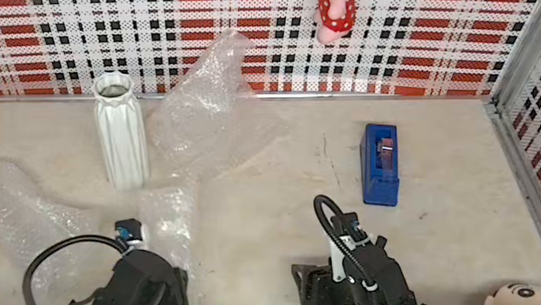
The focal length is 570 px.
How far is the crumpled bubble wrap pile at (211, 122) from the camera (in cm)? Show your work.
True size ≈ 22.9 cm
Opposite edges: (184, 74), (238, 169)
Size in the image = √((238 − 184)² + (169 − 74)²) = 109 px
Distance from the camera = focal length × true size ÷ size in the image = 570 × 22.9 ÷ 109 = 119.8 cm
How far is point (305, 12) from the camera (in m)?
1.129
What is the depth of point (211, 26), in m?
1.157
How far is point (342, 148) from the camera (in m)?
1.159
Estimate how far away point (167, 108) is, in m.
1.193
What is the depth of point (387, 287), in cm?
67.1
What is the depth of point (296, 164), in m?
1.128
